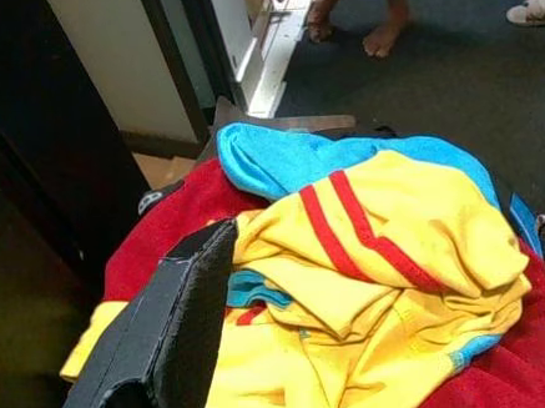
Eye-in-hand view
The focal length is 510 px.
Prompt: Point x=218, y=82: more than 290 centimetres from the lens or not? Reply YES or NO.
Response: NO

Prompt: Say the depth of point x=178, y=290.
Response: 8.4 centimetres

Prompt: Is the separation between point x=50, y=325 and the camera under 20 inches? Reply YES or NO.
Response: YES

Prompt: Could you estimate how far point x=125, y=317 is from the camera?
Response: 8.0 centimetres

